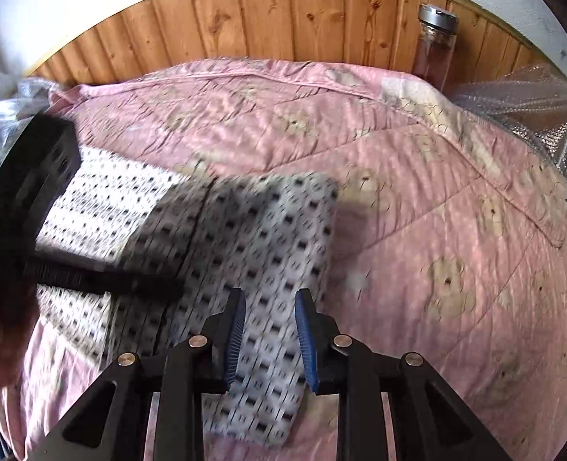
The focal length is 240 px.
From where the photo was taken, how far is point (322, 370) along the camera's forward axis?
65 mm

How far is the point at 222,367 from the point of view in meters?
0.064

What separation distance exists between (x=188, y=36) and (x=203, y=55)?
2.03 inches

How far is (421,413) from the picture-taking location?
0.140 feet

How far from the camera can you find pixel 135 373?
0.054 metres

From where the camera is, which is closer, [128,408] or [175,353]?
[128,408]

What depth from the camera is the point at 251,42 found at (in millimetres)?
314

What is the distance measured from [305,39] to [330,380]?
1.358 ft

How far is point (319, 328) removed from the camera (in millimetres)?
85

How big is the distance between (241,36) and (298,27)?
0.333ft

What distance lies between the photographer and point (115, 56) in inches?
14.35

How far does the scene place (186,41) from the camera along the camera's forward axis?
0.325m

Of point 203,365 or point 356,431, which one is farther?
point 203,365

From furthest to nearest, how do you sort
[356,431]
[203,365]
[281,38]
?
[281,38]
[203,365]
[356,431]

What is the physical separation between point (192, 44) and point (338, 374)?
0.514 metres

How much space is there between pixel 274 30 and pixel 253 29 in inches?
1.38

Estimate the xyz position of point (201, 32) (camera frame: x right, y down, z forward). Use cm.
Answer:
(-14.1, -35.9, 30.5)

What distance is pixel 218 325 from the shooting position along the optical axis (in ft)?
0.275

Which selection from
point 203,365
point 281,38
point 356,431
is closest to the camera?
point 356,431

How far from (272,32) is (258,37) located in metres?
0.027

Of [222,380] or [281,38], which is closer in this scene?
[222,380]

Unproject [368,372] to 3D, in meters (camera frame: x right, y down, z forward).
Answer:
(0.026, 0.042, 0.060)

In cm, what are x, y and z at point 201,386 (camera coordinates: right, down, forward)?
(-2.4, 4.7, 5.9)
